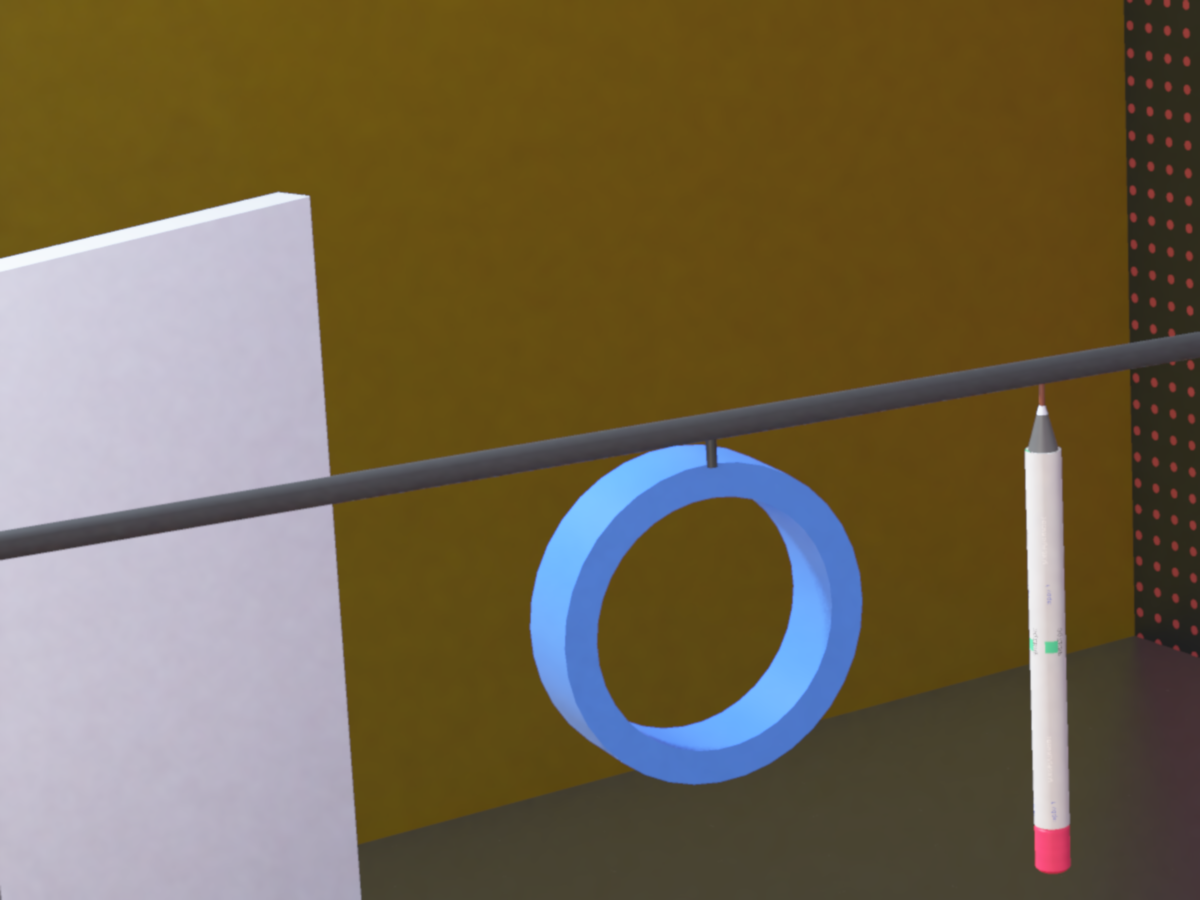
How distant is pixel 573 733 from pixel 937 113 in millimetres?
923

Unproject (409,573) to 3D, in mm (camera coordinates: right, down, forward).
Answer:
(-229, 148, 4482)

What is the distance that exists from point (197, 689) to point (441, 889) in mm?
2738

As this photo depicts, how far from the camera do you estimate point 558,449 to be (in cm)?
104.2

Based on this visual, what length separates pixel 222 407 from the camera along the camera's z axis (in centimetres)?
163.7

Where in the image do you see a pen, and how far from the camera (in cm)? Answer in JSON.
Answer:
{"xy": [1047, 647], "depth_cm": 112.5}

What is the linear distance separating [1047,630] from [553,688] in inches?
6.12

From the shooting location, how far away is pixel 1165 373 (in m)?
4.992

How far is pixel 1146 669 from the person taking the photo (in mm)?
5003

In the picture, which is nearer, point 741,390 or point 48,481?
point 48,481

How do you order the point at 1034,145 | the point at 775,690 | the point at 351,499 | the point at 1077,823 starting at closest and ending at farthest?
the point at 351,499 → the point at 775,690 → the point at 1077,823 → the point at 1034,145

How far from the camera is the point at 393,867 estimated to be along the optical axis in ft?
14.542

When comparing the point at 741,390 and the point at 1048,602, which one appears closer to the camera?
the point at 1048,602

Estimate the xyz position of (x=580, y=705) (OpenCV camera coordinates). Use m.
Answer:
(-0.006, 0.073, 1.066)

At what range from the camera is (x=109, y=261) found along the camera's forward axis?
1577 mm

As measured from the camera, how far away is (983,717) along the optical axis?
4847mm

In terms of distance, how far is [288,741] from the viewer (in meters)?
1.694

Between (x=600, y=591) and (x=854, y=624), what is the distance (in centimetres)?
8.5
